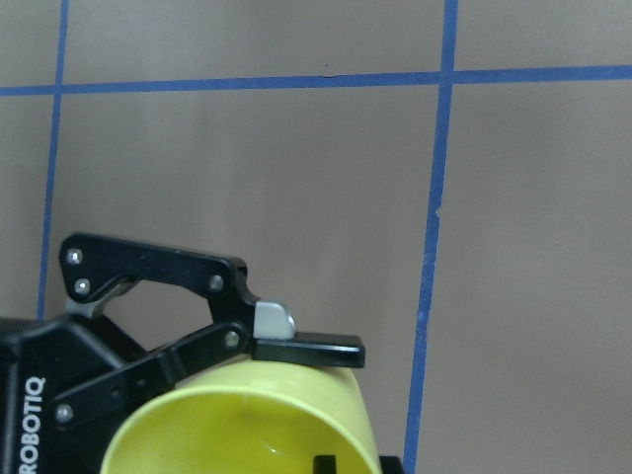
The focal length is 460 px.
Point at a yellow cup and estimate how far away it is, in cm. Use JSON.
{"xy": [253, 417], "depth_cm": 19.4}
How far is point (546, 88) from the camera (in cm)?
32.8
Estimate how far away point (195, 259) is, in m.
0.16
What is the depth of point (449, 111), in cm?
34.9
